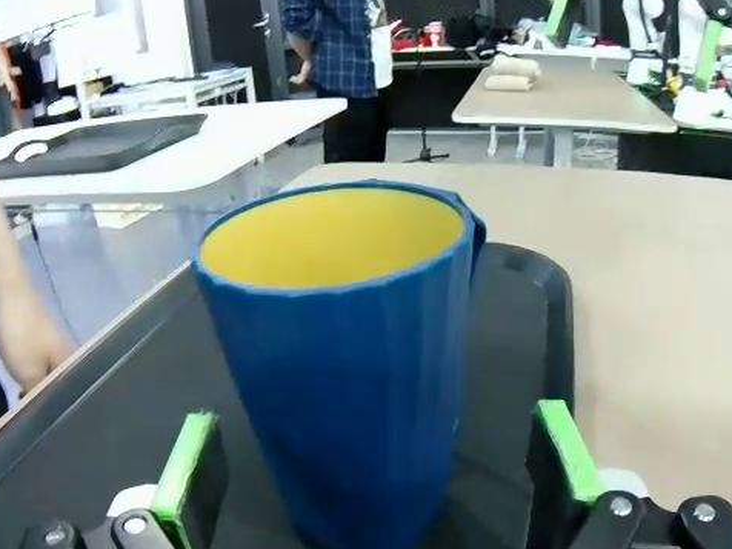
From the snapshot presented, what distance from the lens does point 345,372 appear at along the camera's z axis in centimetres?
13.5

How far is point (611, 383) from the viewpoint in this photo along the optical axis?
26.3 centimetres

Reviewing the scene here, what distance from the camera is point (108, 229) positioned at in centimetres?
301.4

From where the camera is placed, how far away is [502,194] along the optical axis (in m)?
0.526

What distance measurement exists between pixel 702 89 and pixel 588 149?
10.136ft

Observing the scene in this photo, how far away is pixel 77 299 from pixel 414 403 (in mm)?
2478

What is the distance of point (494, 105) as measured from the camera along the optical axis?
1.538 meters

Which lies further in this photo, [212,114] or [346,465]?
[212,114]

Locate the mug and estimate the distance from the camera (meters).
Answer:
(345, 349), 0.131 meters

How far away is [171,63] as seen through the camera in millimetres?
4811

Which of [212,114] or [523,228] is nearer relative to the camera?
[523,228]

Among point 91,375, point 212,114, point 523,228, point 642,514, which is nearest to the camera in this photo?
point 642,514

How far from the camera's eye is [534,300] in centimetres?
33.8

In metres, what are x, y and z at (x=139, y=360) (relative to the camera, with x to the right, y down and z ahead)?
(-0.135, 0.052, 0.312)

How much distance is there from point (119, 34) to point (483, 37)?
297.1 cm

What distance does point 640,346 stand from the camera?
28.8 cm

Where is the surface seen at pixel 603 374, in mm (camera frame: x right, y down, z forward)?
(124, 53, 271)

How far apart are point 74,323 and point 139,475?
215.0cm
